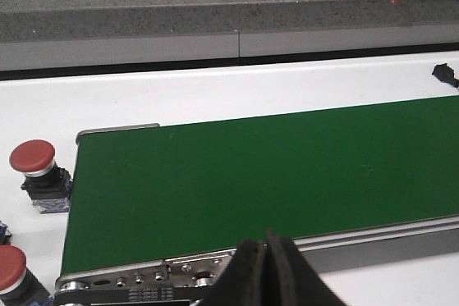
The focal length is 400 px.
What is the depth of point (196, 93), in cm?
53.9
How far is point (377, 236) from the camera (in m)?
0.344
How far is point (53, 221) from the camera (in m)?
0.409
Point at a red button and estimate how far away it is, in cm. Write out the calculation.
Location: (34, 156)
Opposite edges: (11, 155), (53, 155)
Size in pixels = 53 - 11 = 42 px
Actual size ≈ 3.6 cm
Depth = focal length · actual size / size in pixels = 400 · 3.6 / 42 = 34.3 cm
